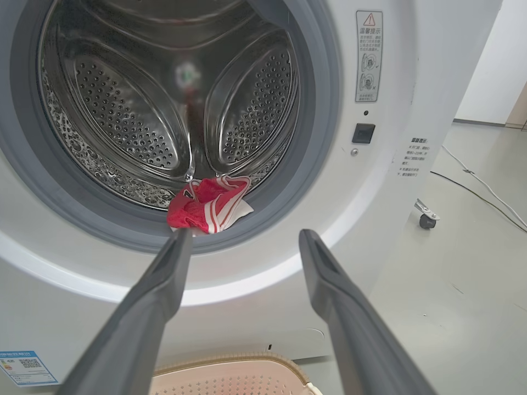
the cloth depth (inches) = 15
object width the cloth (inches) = 4
